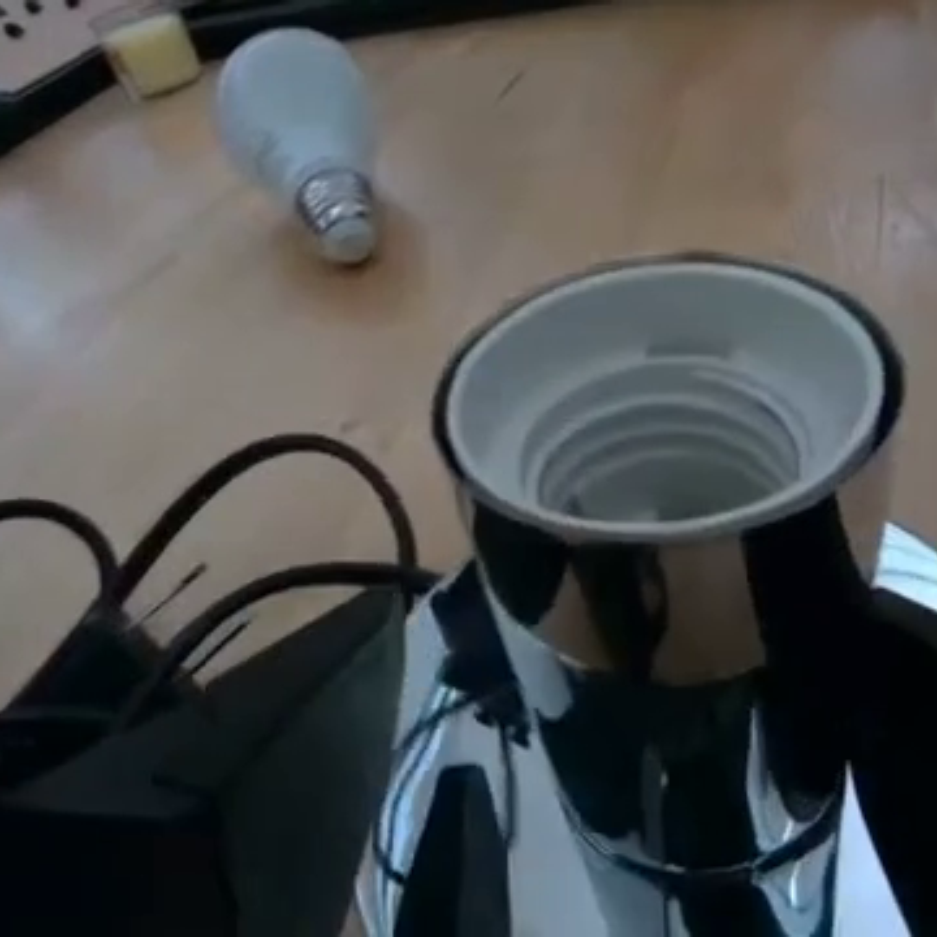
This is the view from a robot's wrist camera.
If the frame stays fixed, which way must the picture move to put the bulb in the centre, left or right? right
Pulling the bulb to centre it in the picture: is the trailing edge its left or right side? left
